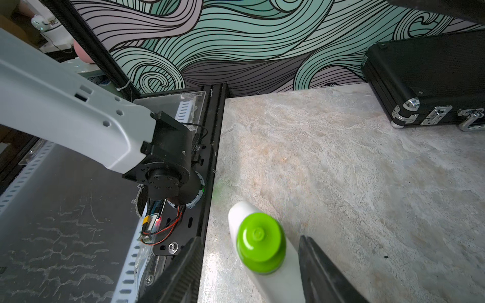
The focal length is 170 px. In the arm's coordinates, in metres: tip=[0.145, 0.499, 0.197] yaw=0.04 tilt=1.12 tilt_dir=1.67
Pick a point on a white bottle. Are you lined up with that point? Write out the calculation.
White bottle: at (266, 253)
Spot straight below the gripper: (248, 247)
Error right in the image ≈ 0.011 m
Error up in the image ≈ -0.003 m
Image right, in the arm's axes = (cos(yaw), sin(yaw)) = (cos(0.04), sin(0.04)) = (0.999, 0.040)
Image up, in the arm's axes = (-sin(yaw), cos(yaw)) = (-0.040, 0.999)
Move = error right * image right + error up * image up = 0.011 * (0.999, 0.040) + (-0.003) * (-0.040, 0.999) = (0.011, -0.003) m
Target = tip + move = (0.145, 0.499) + (0.011, -0.003) = (0.156, 0.496) m
Length of the move = sqrt(0.011^2 + (-0.003)^2) = 0.011 m
Lined up (within 0.02 m)? 0.011 < 0.02, so yes
